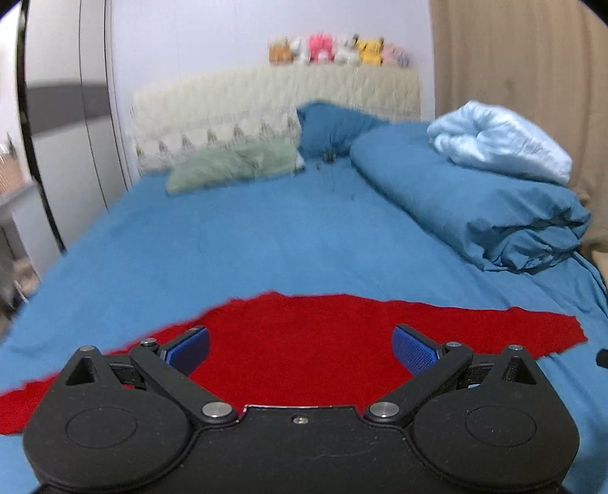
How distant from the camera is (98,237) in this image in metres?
0.77

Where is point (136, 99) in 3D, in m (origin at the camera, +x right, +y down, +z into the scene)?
(-0.918, -0.949, 1.195)

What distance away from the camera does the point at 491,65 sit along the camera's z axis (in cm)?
64.4

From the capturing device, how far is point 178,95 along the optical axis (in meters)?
1.23

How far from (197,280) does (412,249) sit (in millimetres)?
473

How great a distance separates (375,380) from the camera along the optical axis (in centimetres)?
33.2

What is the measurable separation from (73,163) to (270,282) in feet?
3.94

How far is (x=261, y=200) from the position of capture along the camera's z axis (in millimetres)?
943

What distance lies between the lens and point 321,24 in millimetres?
1199

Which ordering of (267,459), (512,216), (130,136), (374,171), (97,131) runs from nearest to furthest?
1. (267,459)
2. (512,216)
3. (374,171)
4. (97,131)
5. (130,136)

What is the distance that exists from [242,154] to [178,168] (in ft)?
0.99

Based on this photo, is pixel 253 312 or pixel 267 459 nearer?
pixel 267 459

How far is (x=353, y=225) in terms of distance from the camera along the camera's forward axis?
725 millimetres

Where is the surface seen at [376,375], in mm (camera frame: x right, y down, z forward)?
(103, 144, 340)

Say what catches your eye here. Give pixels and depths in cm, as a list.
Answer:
- blue sheet (265, 243): 67.5 cm
- red sweater (304, 350): 39.1 cm

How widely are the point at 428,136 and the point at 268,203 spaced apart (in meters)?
0.61

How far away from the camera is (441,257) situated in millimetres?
553

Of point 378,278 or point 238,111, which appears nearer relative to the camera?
point 378,278
